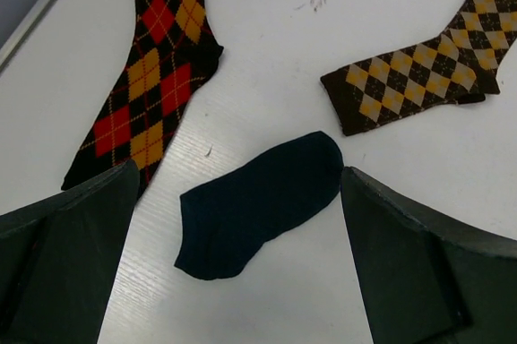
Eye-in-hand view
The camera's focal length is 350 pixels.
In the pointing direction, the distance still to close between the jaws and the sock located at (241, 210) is 77 mm.
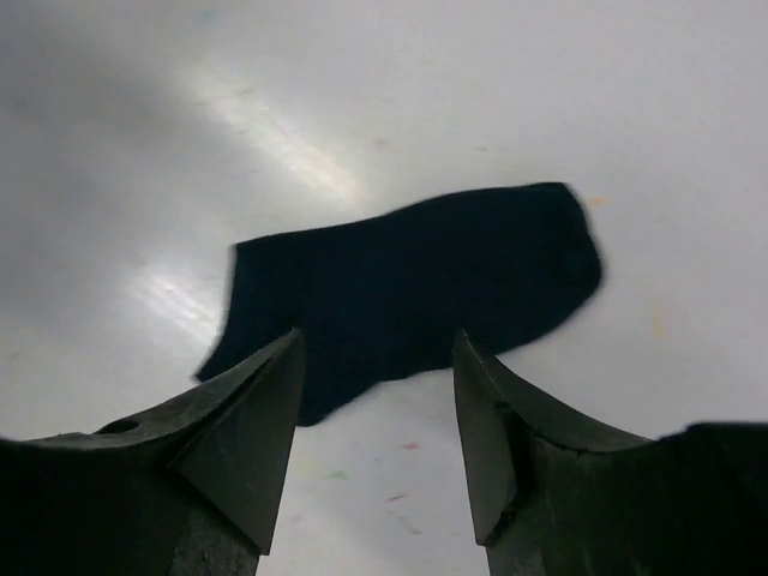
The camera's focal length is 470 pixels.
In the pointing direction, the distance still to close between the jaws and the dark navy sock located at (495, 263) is 66 mm.
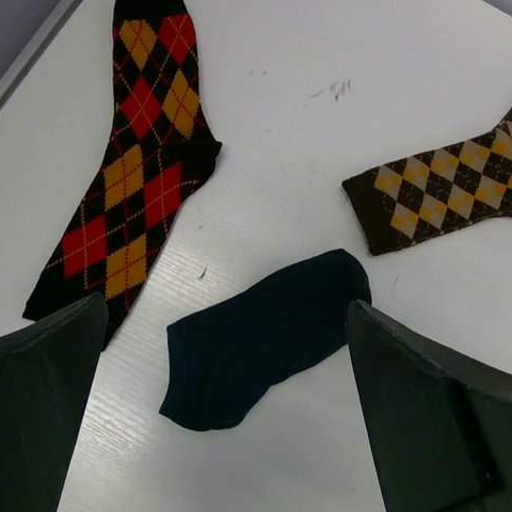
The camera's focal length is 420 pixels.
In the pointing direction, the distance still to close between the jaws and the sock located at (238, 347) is 74 mm.
